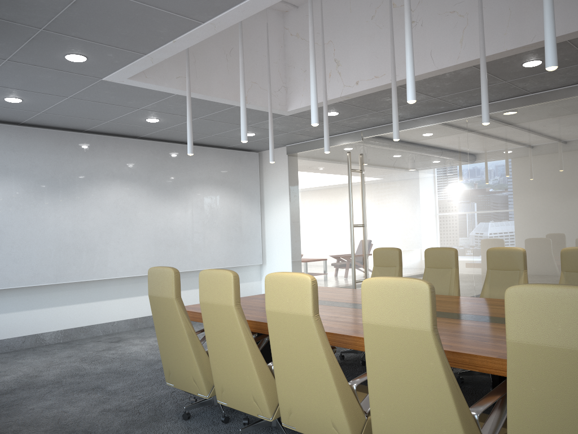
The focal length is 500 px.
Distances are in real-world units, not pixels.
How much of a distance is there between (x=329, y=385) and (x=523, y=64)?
4556 mm

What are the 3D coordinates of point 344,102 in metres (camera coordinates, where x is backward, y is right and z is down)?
(-7.20, 0.79, -1.65)

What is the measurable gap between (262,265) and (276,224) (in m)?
1.05

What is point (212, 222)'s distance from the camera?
1019 centimetres

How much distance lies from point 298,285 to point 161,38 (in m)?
2.83

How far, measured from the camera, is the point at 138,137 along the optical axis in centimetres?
921

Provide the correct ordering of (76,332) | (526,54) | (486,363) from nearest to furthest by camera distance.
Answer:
(486,363) → (526,54) → (76,332)

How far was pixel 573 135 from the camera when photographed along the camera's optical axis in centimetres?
678

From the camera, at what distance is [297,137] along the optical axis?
32.2 feet

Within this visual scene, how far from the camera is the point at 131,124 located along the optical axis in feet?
26.7

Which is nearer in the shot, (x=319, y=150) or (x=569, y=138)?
(x=569, y=138)

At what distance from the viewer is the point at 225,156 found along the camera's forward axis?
34.5 ft

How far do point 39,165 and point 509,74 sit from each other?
6933mm

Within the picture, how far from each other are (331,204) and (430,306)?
24.0 feet

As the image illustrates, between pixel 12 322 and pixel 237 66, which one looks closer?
pixel 237 66

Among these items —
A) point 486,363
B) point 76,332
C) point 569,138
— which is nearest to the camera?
point 486,363

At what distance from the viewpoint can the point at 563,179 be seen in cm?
688

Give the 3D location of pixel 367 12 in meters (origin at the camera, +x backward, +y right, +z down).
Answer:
(-6.54, 1.02, -2.66)

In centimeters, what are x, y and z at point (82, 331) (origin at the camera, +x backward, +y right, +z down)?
(-843, -348, 193)

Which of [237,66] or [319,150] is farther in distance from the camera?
[319,150]

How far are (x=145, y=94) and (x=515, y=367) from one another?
219 inches

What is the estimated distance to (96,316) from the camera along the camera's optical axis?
863cm

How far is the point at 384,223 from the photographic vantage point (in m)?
8.94
